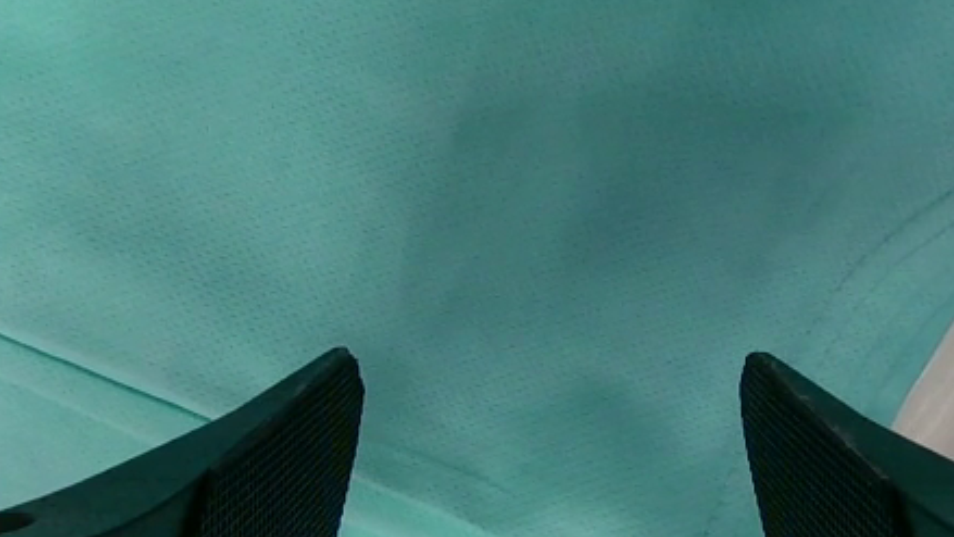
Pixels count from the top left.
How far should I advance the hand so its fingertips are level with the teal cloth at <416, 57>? Looks like 4.5 centimetres.
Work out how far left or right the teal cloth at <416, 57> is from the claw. 2.4 centimetres left, approximately.
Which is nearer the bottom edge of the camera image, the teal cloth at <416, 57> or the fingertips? The fingertips are closer to the bottom edge than the teal cloth at <416, 57>.
